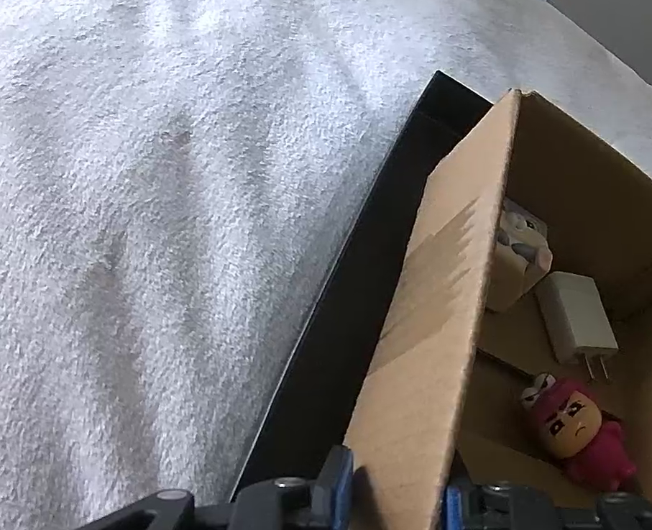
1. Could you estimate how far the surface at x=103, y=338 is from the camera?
Roughly 20.4 centimeters.
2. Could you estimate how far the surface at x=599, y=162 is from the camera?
Roughly 22.8 centimeters.
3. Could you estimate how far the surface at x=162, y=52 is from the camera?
Roughly 29.9 centimeters.
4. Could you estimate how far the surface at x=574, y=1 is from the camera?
Roughly 132.4 centimeters.
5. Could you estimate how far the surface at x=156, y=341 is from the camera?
Roughly 21.1 centimeters.
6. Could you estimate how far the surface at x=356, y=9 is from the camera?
Roughly 40.7 centimeters.
